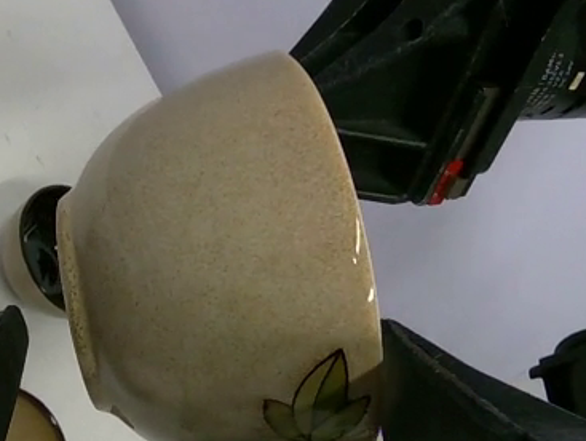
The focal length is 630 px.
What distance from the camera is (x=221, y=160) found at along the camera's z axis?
0.419ft

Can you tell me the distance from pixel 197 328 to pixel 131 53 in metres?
0.714

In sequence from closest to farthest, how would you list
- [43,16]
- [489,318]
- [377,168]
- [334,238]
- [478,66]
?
1. [334,238]
2. [478,66]
3. [377,168]
4. [43,16]
5. [489,318]

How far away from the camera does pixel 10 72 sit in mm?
575

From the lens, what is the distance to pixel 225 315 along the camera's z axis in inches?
4.83

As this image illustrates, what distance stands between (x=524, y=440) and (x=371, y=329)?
45 millimetres

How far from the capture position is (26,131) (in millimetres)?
566

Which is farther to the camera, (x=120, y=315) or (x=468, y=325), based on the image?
(x=468, y=325)

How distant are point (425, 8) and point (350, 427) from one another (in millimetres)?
134

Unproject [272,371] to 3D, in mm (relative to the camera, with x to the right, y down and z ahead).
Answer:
(-4, 30, 125)

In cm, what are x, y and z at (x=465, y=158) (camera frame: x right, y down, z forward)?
(6.2, -2.2, 23.8)

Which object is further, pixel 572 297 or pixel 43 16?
pixel 572 297

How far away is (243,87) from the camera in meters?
0.139

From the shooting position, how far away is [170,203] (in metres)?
0.126

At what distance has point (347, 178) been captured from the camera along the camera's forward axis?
124mm

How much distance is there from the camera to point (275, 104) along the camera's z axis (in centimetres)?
13.3

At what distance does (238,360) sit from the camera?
0.124m

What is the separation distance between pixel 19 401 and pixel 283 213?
35.4 cm

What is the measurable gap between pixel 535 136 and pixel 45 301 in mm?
557

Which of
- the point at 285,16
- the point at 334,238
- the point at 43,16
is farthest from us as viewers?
the point at 285,16

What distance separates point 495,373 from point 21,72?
2.272 feet

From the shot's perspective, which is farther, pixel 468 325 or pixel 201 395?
pixel 468 325

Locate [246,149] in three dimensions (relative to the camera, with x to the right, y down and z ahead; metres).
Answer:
(-0.010, -0.014, 0.128)
